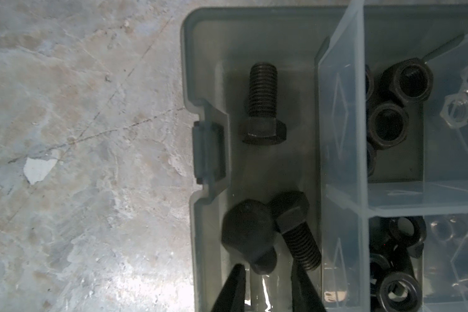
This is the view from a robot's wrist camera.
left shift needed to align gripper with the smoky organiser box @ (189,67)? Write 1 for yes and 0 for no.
1

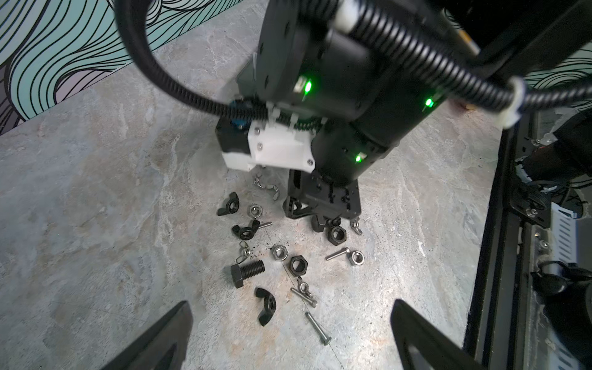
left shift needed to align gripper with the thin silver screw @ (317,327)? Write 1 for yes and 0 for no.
0

